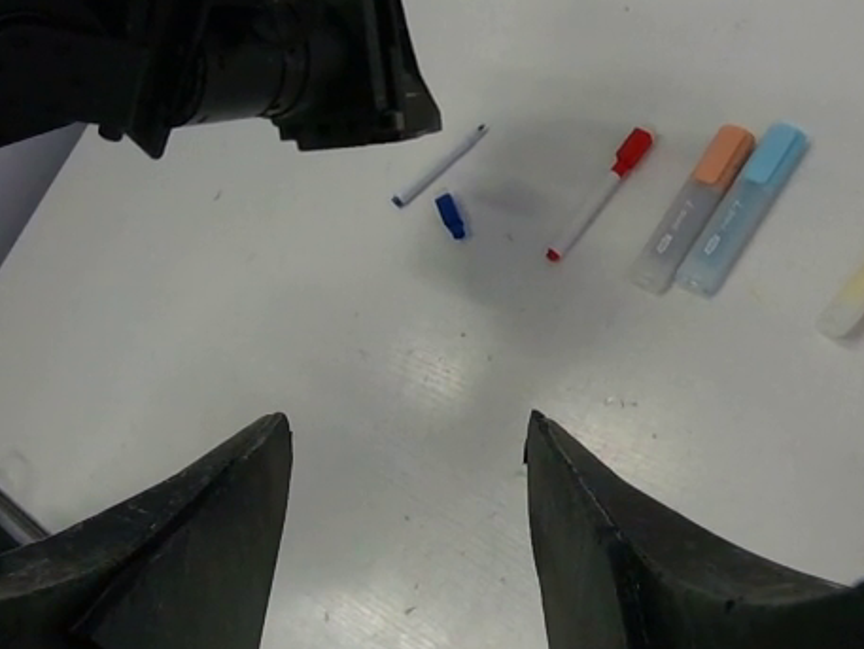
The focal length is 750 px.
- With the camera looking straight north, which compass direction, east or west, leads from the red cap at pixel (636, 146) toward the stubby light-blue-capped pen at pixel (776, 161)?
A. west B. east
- B
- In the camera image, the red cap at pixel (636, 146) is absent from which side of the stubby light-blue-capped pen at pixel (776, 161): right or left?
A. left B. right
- B
